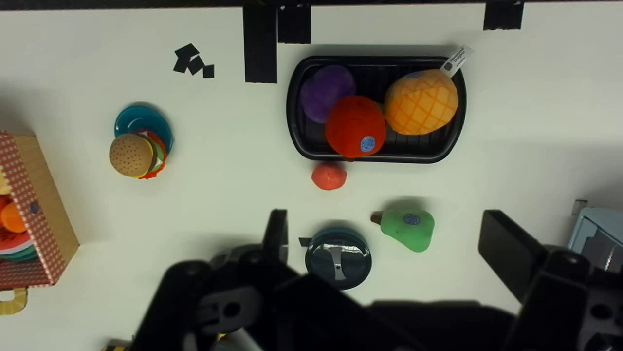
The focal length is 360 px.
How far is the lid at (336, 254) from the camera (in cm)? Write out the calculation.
Physical span ≈ 11.3 cm
Opposite edges: (311, 240), (368, 273)
Apparent span = √((368 - 311)² + (273 - 240)²) = 66 px
Depth = focal length · physical span / apparent span = 360 · 11.3 / 66 = 61.6 cm
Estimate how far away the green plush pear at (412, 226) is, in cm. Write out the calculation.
Physical span ≈ 7.8 cm
Opposite edges: (386, 210), (430, 238)
Apparent span = √((430 - 386)² + (238 - 210)²) = 52 px
Depth = focal length · physical span / apparent span = 360 · 7.8 / 52 = 54.0 cm
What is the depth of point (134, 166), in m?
0.550
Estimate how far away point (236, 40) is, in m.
0.531
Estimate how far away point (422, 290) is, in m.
0.649
